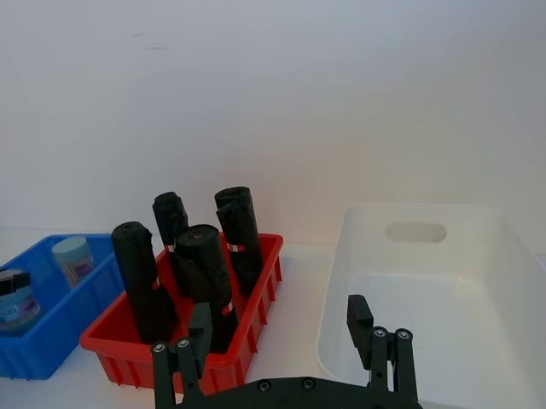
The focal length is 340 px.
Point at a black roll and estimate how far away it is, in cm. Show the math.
Pixel: (234, 200)
Opposite edges: (228, 243), (259, 237)
Apparent size = sqrt((259 - 228)**2 + (243 - 237)**2) = 32 px
Physical size ~ 4.3 cm
Depth = focal length * physical size / apparent size = 340 * 4.3 / 32 = 45.7 cm
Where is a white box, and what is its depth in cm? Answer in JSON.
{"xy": [442, 272], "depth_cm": 47.4}
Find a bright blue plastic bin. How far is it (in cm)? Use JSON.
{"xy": [32, 355], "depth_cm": 37.5}
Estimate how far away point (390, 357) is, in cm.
13.5
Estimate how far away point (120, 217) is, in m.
0.708
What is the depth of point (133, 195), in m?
0.674
